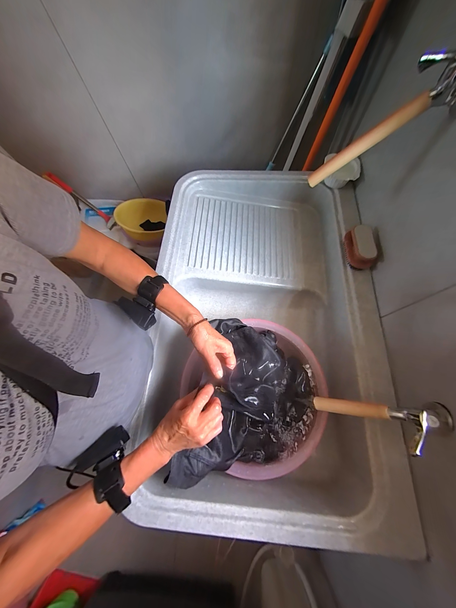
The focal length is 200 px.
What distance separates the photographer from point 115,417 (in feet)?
1.138

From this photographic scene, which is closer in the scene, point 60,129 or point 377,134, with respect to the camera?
point 377,134

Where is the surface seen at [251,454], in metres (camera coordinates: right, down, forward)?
(0.052, 0.341, 0.457)

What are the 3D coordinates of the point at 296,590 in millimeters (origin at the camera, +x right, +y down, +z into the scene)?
(251, 1049, 740)

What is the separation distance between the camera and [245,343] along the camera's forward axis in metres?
0.517

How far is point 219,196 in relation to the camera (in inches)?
27.61

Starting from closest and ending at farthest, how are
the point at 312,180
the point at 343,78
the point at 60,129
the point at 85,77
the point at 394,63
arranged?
the point at 312,180 → the point at 394,63 → the point at 343,78 → the point at 85,77 → the point at 60,129

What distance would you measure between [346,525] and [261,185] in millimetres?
854

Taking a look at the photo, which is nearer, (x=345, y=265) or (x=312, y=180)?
(x=312, y=180)

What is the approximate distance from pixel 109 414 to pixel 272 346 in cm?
36.5

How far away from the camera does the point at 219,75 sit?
83.0cm

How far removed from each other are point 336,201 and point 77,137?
1.157m

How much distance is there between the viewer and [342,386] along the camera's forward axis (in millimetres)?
482

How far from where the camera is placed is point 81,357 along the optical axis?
0.256m

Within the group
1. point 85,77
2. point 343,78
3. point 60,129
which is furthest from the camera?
point 60,129

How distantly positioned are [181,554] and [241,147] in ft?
7.043

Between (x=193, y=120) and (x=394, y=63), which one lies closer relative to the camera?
(x=394, y=63)

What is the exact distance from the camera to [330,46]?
54.2cm

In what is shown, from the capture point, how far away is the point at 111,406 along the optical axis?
33.3cm

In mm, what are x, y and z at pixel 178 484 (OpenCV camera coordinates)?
(-91, 333, 374)

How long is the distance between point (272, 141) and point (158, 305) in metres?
1.126

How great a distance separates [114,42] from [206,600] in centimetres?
207.0

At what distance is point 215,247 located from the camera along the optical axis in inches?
24.70
